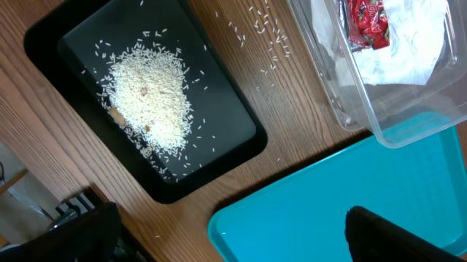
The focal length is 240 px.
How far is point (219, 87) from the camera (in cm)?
32.7
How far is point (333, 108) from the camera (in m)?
0.344
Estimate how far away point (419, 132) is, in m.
0.255
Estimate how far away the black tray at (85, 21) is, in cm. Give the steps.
Real size ≈ 18.5 cm
Opposite edges: (87, 123), (210, 47)
Size in the image = √((210 − 87)² + (123 − 47)²) = 145 px
Depth = focal length × real size / size in the image = 240 × 18.5 / 145 = 30.6 cm
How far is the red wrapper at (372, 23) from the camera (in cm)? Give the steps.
Real size ≈ 4.5 cm
Opposite edges: (349, 25), (388, 23)
Size in the image = √((388 − 349)² + (25 − 23)²) = 39 px
Depth = focal length × real size / size in the image = 240 × 4.5 / 39 = 27.7 cm
